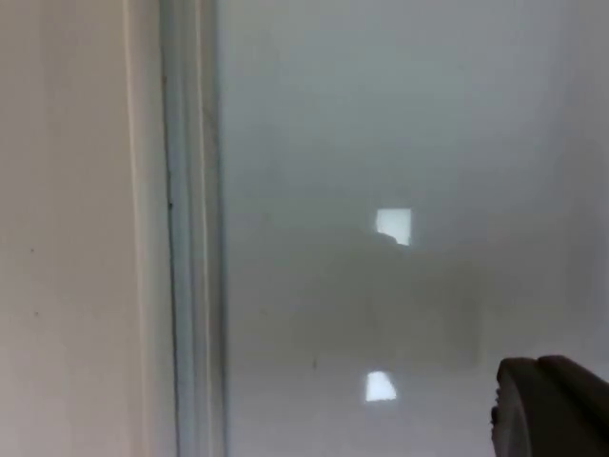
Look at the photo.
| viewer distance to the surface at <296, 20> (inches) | 5 |
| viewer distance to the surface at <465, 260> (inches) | 6 |
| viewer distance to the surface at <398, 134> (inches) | 5 |
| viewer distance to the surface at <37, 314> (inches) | 5 |
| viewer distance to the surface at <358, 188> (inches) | 5 |
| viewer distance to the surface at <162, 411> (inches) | 5 |
